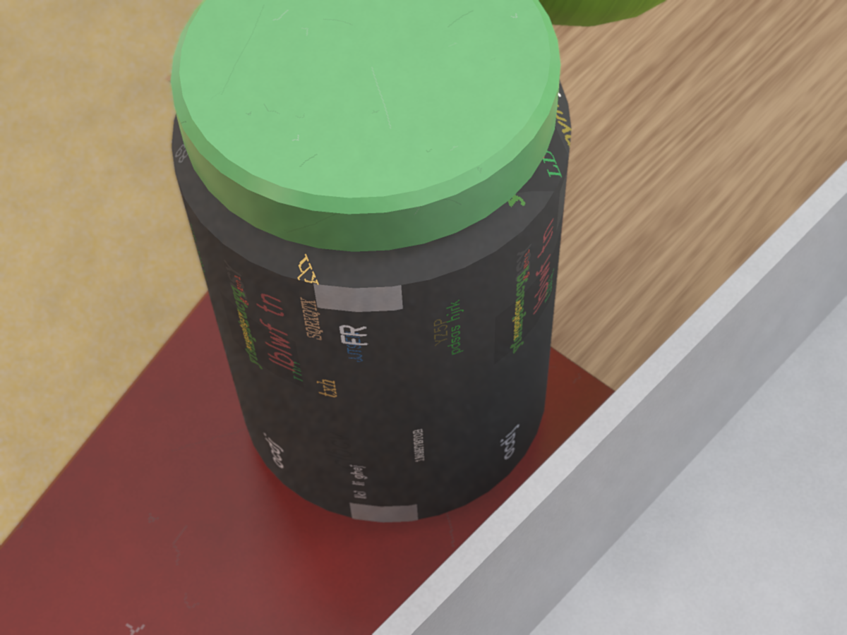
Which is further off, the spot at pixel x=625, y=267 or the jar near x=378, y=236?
spot at pixel x=625, y=267
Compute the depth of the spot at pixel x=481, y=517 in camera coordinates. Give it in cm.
33.8
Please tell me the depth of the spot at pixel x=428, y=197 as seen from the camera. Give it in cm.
23.5
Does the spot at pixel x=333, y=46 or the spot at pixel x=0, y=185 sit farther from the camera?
spot at pixel x=0, y=185
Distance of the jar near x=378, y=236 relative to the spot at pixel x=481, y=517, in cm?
12.0
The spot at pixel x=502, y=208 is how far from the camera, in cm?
25.1
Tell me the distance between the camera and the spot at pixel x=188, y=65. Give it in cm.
25.2
